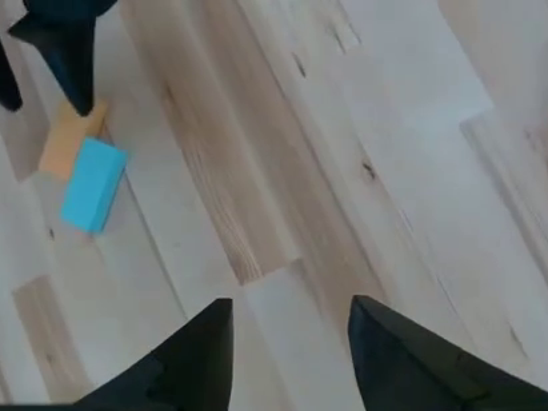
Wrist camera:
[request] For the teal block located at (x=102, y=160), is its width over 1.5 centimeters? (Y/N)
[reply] Y
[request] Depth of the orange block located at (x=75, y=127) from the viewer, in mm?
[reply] 301
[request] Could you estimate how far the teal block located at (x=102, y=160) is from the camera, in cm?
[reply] 29.4
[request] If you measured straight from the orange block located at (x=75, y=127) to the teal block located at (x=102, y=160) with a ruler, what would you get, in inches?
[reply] 1.3
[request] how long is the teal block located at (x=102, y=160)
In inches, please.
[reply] 2.4
